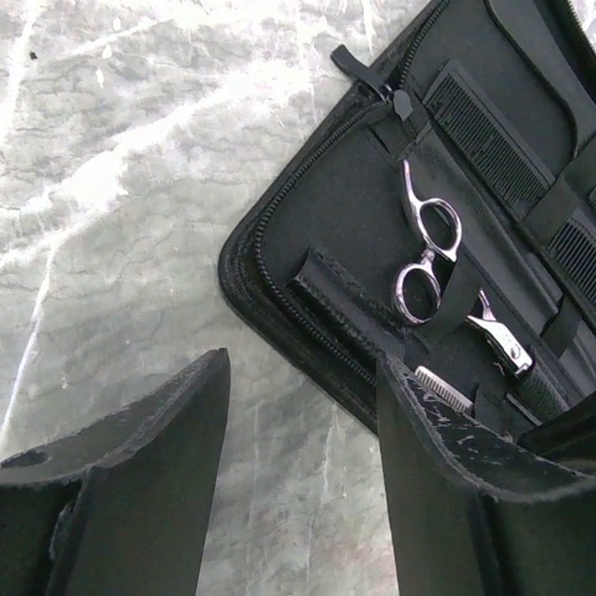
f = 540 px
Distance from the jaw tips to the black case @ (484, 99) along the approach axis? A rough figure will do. 138mm.
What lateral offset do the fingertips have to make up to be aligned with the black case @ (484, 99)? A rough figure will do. Right by 76mm.
